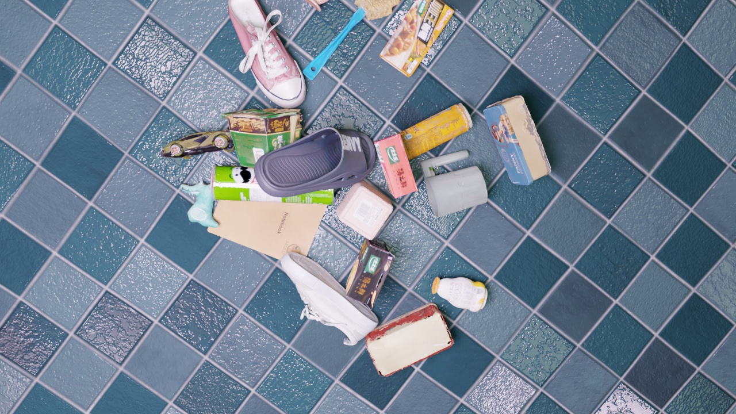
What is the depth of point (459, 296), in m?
1.055
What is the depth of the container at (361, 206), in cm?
103.4
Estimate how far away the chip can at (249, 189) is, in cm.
103.2
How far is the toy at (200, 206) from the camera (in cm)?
105.9
